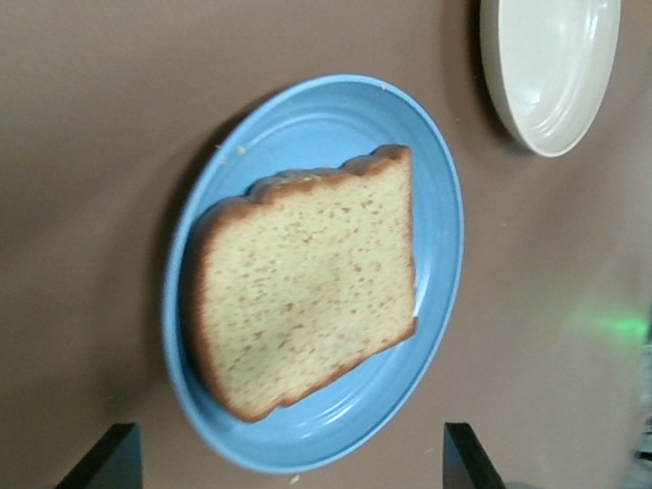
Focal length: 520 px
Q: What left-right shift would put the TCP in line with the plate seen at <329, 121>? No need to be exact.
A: Maybe 1 centimeter right.
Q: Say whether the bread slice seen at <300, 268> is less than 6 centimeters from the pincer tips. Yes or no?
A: no
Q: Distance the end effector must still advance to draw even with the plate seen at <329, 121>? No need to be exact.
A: Close to 11 centimeters.
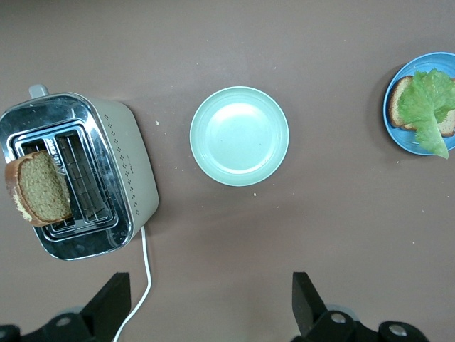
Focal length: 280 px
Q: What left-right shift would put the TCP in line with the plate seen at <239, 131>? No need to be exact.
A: Maybe 3 centimeters right.
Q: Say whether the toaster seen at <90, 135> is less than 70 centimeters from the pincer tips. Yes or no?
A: yes
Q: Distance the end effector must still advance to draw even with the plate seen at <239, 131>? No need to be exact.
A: Close to 41 centimeters.
